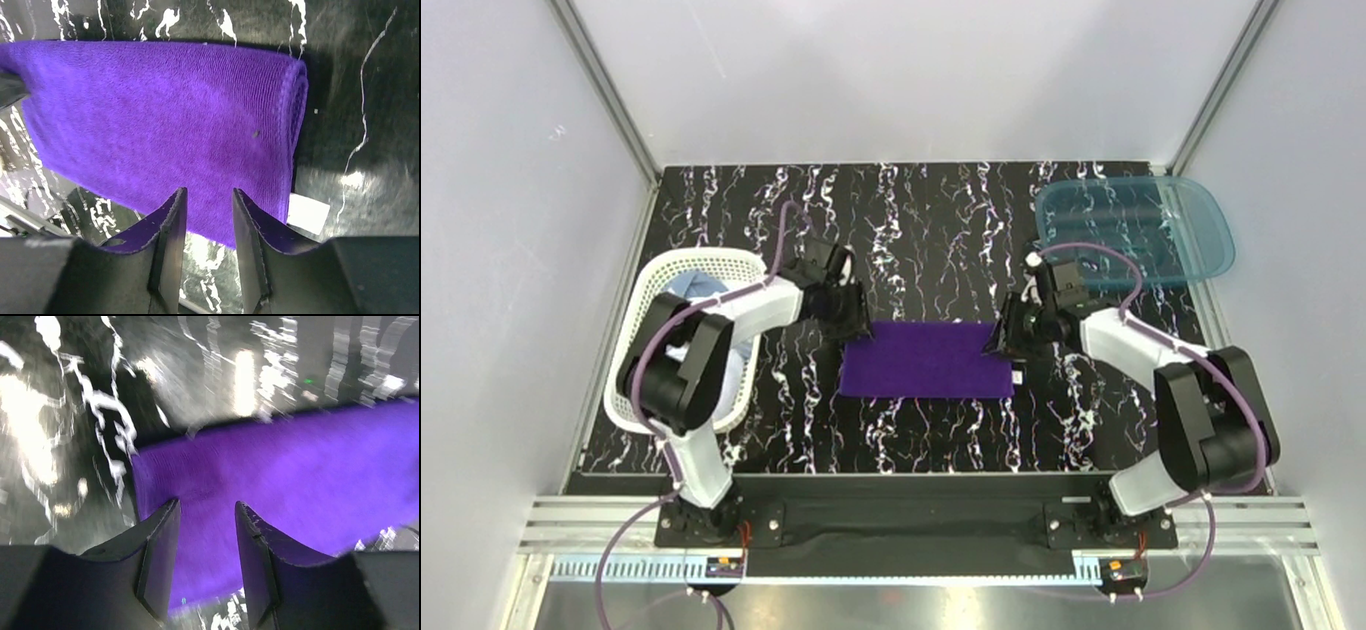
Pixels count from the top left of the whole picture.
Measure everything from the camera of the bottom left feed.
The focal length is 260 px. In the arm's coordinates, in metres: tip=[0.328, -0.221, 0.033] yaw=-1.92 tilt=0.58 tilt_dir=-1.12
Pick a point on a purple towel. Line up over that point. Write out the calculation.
Purple towel: at (295, 466)
Spot straight below the gripper: (201, 500)
Gap right in the image ≈ 0.068 m
Gap up in the image ≈ 0.013 m
Image right, in the arm's axes = (cos(yaw), sin(yaw)) = (cos(-1.92), sin(-1.92)) = (-0.342, -0.940)
Image up, in the arm's axes = (-sin(yaw), cos(yaw)) = (0.940, -0.342)
Move = gap right × image right + gap up × image up = 0.068 × (-0.342, -0.940) + 0.013 × (0.940, -0.342) = (-0.011, -0.068) m
New position = tip + move = (0.328, -0.221) + (-0.011, -0.068) = (0.317, -0.289) m
Distance to move = √((-0.011)² + (-0.068)²) = 0.069 m
Lined up before moving (within 0.02 m)? 0.069 ≥ 0.02, so no
